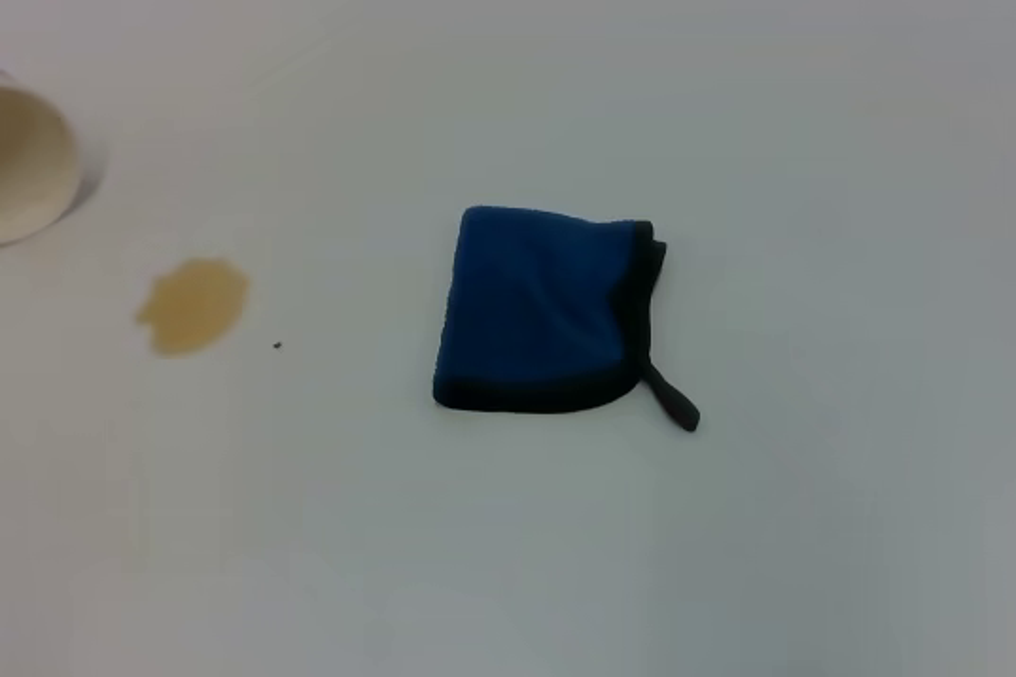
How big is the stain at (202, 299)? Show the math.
Actual size: about 5.5 cm
Opposite edges: (151, 333), (242, 274)
Size in the image = sqrt((242 - 151)^2 + (333 - 274)^2) = 108 px
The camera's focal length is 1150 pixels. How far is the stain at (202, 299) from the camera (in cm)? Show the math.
Distance from the camera = focal length * actual size / size in the image = 1150 * 5.5 / 108 = 58.6 cm
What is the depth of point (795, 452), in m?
0.552
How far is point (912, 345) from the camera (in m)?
0.586
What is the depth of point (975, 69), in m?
0.698
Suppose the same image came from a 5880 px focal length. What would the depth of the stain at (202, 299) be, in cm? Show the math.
Distance from the camera = focal length * actual size / size in the image = 5880 * 5.5 / 108 = 299.4 cm
